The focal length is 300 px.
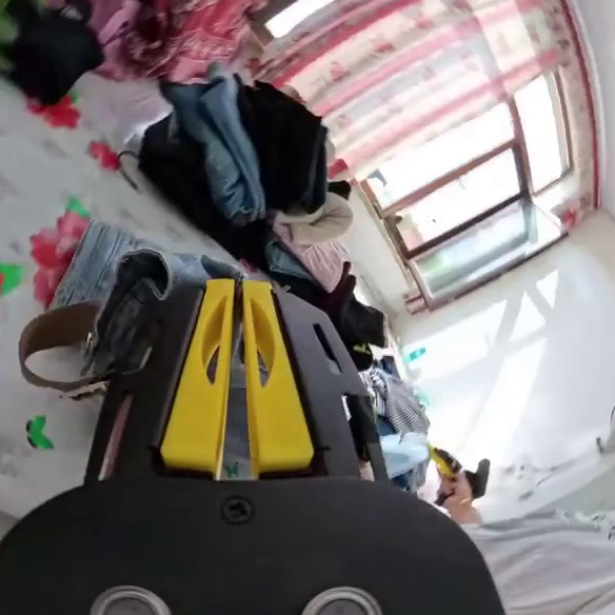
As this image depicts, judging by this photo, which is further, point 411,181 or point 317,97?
point 411,181

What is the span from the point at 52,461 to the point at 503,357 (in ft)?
11.976

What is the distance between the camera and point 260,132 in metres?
0.751

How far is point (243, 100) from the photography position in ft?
2.269

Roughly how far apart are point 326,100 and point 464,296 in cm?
266.4

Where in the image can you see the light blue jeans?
(126, 293)

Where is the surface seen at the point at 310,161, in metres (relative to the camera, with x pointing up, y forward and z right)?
(0.422, 0.809, 0.021)

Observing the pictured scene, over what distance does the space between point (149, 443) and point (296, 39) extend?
2395 millimetres

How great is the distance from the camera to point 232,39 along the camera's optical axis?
1.328m

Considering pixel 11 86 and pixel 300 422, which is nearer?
pixel 300 422

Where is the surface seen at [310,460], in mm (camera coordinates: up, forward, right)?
(-36, 67, 2)

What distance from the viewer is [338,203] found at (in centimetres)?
112.7

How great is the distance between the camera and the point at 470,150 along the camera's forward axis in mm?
2731

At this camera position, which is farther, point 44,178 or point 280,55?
point 280,55

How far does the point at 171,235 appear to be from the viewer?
71.1 cm

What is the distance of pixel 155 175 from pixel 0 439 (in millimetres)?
727

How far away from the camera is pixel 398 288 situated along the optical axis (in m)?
3.663

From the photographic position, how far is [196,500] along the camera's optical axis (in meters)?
0.048
